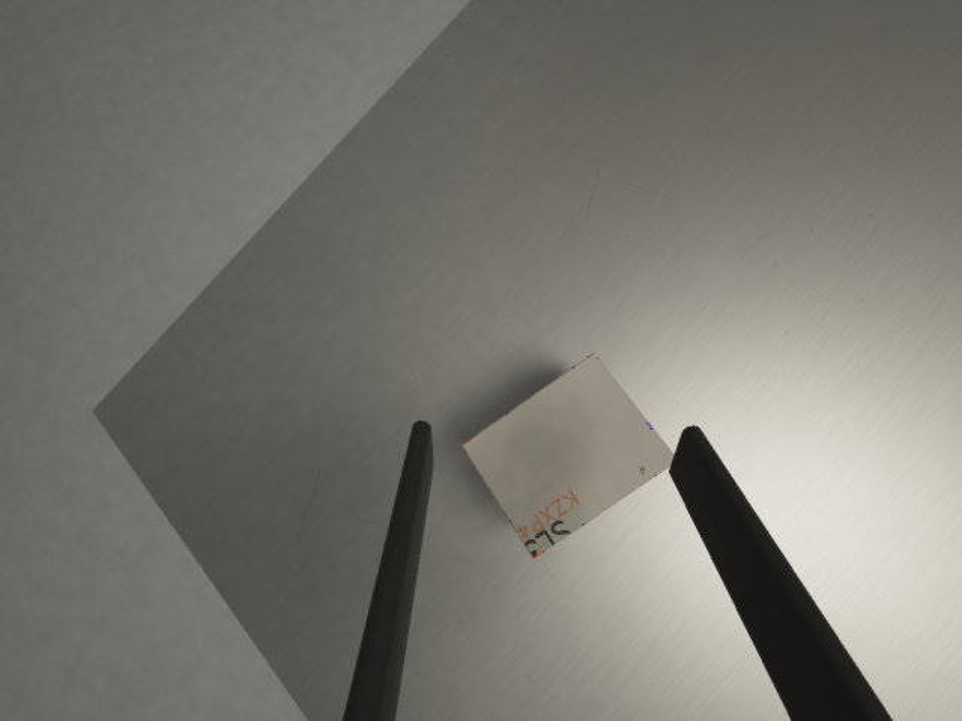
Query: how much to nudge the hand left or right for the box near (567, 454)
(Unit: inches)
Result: From here, 0.7 inches to the right.
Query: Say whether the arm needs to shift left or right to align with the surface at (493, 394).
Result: Left, that's it.
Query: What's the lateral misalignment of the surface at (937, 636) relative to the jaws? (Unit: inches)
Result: 8.7 inches to the right, more or less.
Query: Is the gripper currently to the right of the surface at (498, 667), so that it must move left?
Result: yes
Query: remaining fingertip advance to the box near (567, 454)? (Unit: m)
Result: Around 0.052 meters forward.
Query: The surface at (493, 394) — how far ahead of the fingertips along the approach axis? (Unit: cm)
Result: I'd say 13.8 centimeters.
